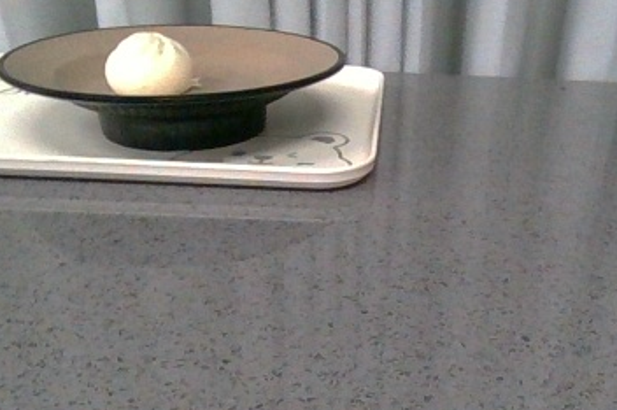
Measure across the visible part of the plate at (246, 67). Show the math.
Physical size ≈ 16.3 cm
Edge pixels: (16, 87), (302, 87)
Size in pixels = 302 - 16 = 286 px
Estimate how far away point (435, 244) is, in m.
0.34
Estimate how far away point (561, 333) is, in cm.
27.5
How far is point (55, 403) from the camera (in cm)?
22.9
